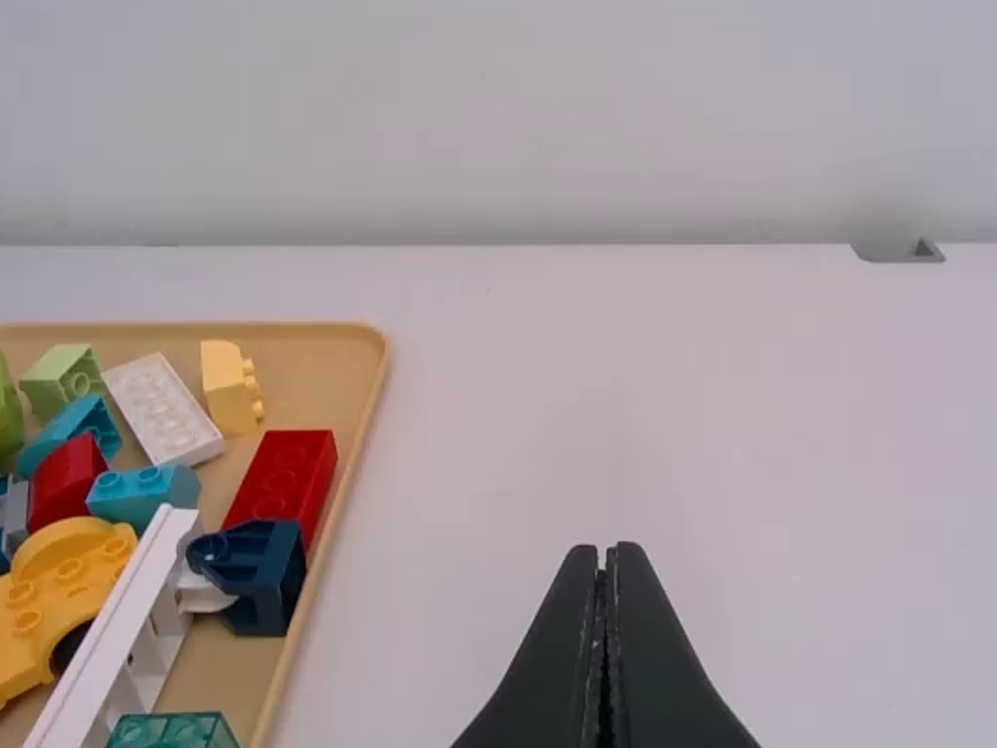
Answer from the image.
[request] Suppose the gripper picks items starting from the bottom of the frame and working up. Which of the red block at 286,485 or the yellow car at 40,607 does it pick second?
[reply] the red block
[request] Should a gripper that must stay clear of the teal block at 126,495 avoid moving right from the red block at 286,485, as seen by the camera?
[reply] no
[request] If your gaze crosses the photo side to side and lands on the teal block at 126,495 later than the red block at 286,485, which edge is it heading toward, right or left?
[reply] left
